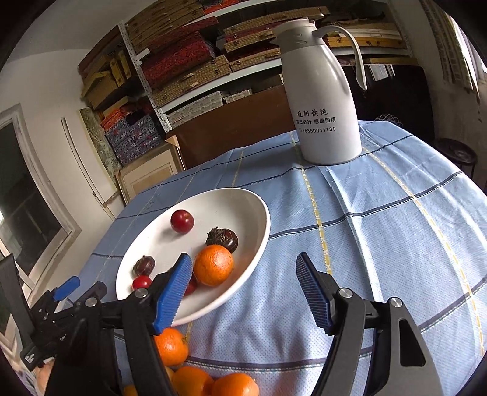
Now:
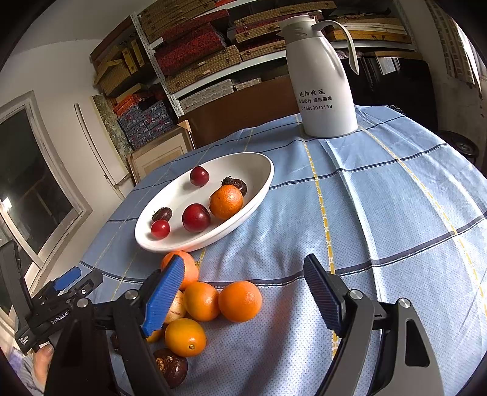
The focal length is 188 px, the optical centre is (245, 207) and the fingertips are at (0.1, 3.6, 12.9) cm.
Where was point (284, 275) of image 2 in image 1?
[283, 360]
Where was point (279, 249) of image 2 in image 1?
[278, 329]
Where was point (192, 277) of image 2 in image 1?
[181, 357]
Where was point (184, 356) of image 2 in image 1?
out of view
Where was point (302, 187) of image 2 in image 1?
[303, 239]
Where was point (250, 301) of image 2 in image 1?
out of view
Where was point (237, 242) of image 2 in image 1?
[228, 314]
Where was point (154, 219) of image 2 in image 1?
[136, 271]
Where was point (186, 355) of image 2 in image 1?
out of view
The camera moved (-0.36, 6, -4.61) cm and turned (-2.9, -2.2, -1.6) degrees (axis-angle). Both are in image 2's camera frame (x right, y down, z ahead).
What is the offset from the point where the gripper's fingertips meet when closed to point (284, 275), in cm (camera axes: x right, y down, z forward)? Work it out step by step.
In image 1: (283, 360)
Lens distortion: too large to triangulate
Estimated depth ≈ 17.0 cm
Right of the camera ≈ 3.8 cm
Down from the camera ≈ 6.6 cm
Offset = (right, down, depth) - fingertips = (3.8, 6.6, 17.0) - (0.1, 3.6, 12.9) = (3.7, 3.0, 4.1) cm
Between the fingers? no
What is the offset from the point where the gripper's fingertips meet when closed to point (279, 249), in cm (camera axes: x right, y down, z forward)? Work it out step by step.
In image 1: (278, 329)
Lens distortion: too large to triangulate
Estimated depth ≈ 19.5 cm
Right of the camera ≈ 3.7 cm
Down from the camera ≈ 4.5 cm
Offset = (right, down, depth) - fingertips = (3.7, 4.5, 19.5) - (0.1, 3.6, 12.9) = (3.6, 0.9, 6.6) cm
Between the fingers? no
